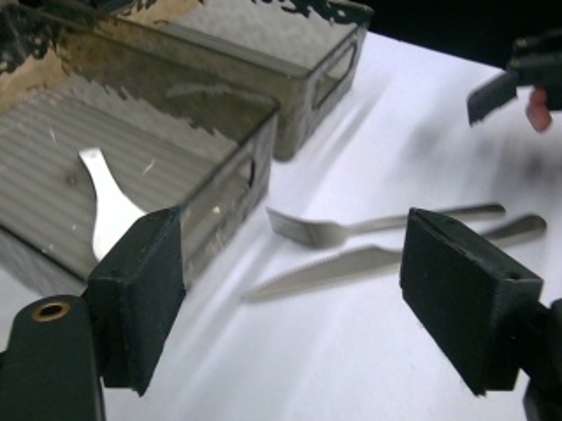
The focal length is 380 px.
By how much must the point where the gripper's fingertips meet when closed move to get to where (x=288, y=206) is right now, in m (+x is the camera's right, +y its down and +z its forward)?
(0.002, -0.011, 0.170)

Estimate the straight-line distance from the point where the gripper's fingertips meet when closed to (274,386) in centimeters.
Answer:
12.2

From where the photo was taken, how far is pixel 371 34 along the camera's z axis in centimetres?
48.1

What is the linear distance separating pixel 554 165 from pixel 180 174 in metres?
0.32

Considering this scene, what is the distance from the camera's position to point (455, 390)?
0.21m

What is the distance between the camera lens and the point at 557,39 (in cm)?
27.2

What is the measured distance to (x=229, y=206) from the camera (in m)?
0.23

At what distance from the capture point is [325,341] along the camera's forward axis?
0.723 feet

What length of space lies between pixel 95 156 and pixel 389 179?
23.2cm

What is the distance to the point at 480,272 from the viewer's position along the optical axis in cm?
7.2

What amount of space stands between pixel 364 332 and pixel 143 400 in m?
0.13

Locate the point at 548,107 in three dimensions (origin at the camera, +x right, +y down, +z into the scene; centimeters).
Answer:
(19.4, -7.5, 28.6)

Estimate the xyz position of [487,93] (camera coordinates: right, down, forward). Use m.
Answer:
(0.146, -0.083, 0.278)

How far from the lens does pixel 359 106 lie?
37.7 centimetres

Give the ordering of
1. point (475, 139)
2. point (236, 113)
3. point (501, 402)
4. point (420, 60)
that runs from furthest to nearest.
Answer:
point (420, 60) → point (475, 139) → point (236, 113) → point (501, 402)

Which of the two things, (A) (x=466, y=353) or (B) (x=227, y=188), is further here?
(B) (x=227, y=188)

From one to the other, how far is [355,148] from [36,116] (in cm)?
27.9

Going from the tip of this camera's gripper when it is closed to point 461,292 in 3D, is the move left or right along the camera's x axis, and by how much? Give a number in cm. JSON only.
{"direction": "right", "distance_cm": 3.3}

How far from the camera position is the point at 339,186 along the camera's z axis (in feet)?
0.99

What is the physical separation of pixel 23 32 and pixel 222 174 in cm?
26.3

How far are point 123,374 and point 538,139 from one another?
41.4 cm

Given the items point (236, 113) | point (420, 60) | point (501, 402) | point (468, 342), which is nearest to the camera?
point (468, 342)

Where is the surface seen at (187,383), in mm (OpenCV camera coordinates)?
(-49, 91, 196)

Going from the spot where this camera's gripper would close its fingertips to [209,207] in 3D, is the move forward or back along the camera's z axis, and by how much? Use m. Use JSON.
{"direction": "forward", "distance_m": 0.102}

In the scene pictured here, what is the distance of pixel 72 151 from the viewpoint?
0.968ft

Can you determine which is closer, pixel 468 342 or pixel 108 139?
pixel 468 342

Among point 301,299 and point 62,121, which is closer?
point 301,299
